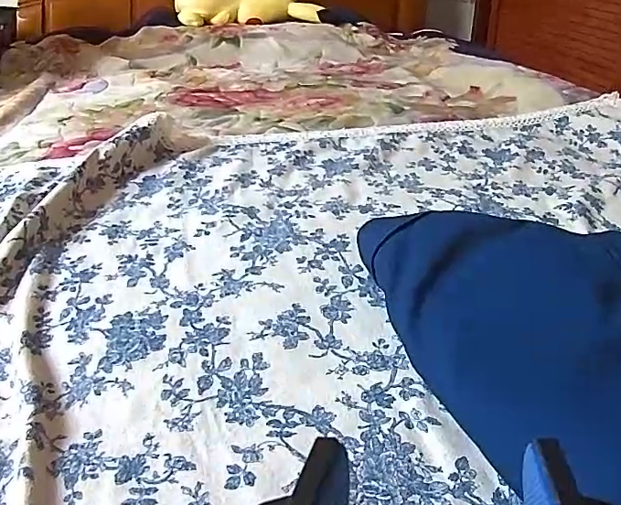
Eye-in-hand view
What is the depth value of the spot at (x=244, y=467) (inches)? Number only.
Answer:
10.6
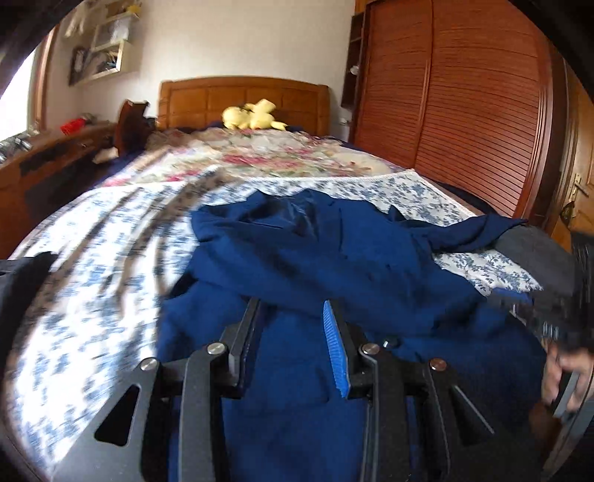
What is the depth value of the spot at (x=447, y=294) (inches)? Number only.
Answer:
11.2
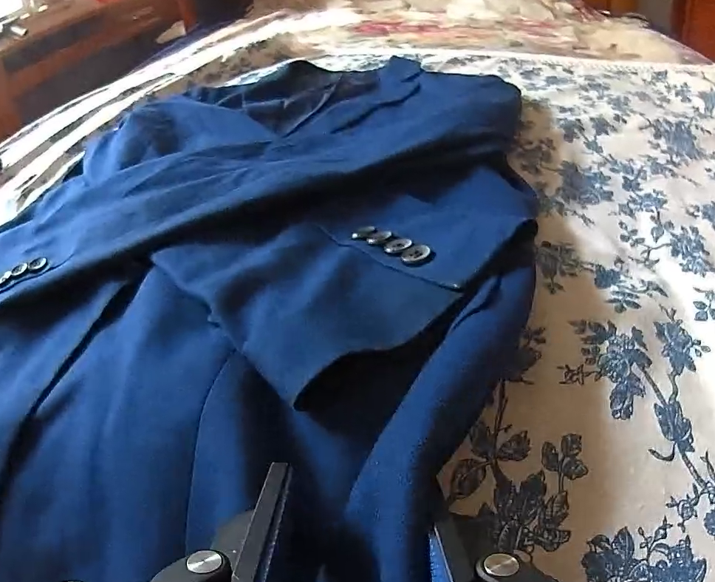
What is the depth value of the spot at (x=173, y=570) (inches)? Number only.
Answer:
2.6
